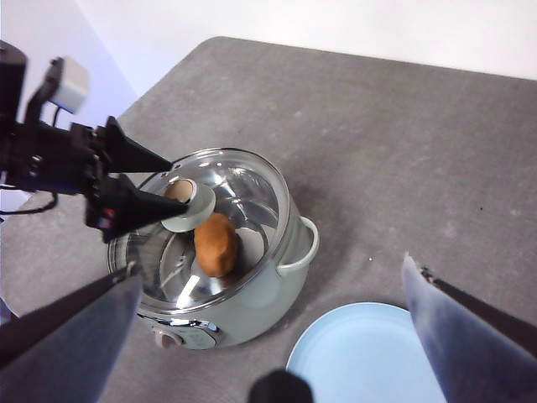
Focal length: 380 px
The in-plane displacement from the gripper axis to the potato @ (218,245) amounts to 7.1 cm left and 15.5 cm down.
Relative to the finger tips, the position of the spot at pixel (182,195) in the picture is higher.
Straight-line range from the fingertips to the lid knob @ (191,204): 33.5 cm.
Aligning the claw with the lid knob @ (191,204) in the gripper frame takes 9.9 cm left and 9.6 cm down.
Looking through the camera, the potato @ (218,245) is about 48.0 cm away.
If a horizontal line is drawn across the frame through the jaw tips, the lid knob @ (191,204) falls above it.
